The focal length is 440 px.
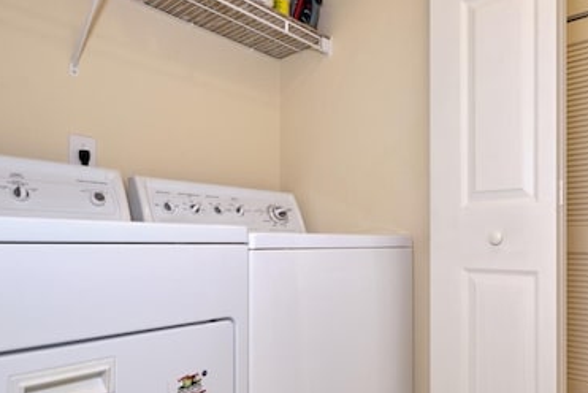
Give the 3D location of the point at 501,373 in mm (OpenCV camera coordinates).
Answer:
(583, 496, 1114)

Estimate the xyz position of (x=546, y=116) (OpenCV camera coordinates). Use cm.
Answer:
(66, -21, 109)

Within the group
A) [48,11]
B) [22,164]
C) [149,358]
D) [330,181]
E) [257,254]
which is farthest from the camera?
[330,181]

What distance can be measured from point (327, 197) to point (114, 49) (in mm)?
858

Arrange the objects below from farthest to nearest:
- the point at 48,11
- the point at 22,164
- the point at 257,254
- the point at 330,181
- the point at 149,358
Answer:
1. the point at 330,181
2. the point at 48,11
3. the point at 22,164
4. the point at 257,254
5. the point at 149,358

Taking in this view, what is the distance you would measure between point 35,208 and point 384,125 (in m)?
1.08

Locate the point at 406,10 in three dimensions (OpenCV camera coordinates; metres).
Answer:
(0.41, -0.65, 1.59)

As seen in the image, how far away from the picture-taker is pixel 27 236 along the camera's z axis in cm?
76

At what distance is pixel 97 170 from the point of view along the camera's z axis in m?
1.39

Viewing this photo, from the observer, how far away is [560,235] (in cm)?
105

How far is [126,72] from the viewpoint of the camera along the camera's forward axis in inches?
64.5

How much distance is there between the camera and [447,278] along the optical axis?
1.27 meters

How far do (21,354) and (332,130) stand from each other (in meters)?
1.31

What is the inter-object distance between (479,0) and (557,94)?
385mm

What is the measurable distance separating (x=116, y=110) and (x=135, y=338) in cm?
96

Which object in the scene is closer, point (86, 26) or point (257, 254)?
point (257, 254)

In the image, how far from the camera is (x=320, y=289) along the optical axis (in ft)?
3.83

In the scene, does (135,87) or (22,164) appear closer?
(22,164)

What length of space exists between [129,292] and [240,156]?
1.11 meters

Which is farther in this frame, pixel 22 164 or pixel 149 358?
pixel 22 164

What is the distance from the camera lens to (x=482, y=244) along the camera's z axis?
1.19 m

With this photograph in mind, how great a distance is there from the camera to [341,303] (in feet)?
4.00

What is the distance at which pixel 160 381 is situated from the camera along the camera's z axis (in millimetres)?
871
